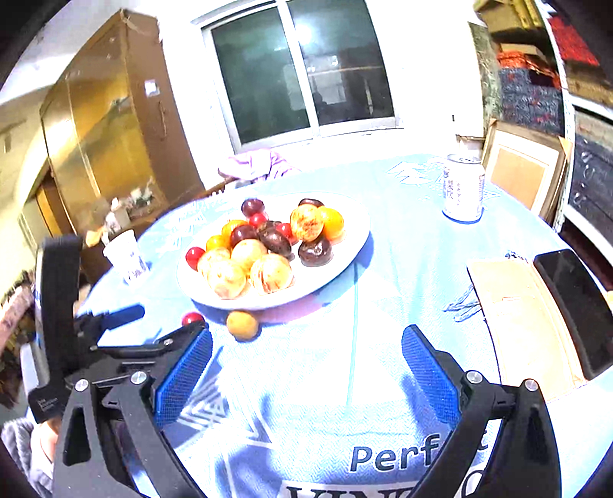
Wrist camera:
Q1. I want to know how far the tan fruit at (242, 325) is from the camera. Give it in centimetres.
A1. 20.0 centimetres

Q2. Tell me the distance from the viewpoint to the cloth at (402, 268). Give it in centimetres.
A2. 24.3 centimetres

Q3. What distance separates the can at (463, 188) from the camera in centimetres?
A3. 25.5 centimetres

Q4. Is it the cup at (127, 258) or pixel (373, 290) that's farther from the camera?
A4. the cup at (127, 258)

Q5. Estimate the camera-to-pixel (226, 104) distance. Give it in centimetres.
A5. 124.1 centimetres

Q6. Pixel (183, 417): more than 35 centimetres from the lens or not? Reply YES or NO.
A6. NO

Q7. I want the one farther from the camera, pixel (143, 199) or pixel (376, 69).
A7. pixel (143, 199)

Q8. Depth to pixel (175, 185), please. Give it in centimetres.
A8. 117.6 centimetres

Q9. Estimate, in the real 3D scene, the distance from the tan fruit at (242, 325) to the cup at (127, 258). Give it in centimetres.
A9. 29.7 centimetres

